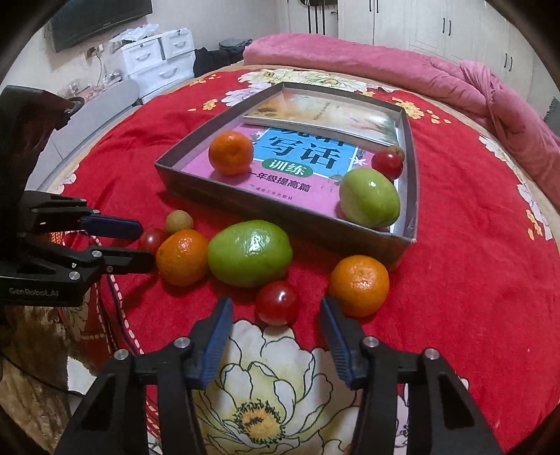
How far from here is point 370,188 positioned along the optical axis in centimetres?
13.1

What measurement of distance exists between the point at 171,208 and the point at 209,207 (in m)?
0.040

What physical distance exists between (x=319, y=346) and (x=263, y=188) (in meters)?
0.134

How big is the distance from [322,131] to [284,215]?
15.5 centimetres

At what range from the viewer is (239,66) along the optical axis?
0.627 meters

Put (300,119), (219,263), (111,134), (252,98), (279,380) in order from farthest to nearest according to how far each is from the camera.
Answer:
(111,134)
(252,98)
(300,119)
(219,263)
(279,380)

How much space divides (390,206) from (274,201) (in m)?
0.077

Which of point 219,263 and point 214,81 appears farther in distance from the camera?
point 214,81

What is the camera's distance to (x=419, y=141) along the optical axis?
23.7 centimetres

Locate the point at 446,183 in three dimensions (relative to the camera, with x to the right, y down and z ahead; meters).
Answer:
(0.192, -0.070, 0.182)

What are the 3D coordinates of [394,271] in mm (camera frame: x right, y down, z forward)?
(82, 18, 134)

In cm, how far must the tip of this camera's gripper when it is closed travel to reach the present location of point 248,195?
7.4

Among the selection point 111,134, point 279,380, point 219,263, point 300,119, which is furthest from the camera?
point 111,134

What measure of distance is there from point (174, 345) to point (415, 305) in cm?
14.1

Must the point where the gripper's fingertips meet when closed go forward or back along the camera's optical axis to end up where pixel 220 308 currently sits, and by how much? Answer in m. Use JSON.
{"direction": "back", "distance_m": 0.027}

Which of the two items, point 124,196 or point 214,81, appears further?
point 214,81

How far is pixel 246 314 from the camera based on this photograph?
0.431ft

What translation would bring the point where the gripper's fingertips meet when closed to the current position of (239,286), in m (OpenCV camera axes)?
(-0.025, -0.011, 0.003)

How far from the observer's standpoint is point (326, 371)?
105mm

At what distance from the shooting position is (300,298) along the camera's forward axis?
0.444 ft

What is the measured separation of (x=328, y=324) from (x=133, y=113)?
0.582 meters

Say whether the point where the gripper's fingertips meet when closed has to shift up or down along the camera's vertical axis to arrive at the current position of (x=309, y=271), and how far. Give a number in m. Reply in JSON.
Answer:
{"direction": "up", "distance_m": 0.019}

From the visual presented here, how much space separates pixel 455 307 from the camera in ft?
0.363

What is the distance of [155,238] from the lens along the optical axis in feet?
0.490

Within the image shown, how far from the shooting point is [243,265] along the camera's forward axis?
0.403 ft

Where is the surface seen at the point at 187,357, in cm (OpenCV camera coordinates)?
(-3.5, 4.3, 6.9)

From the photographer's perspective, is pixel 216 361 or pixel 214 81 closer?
pixel 216 361
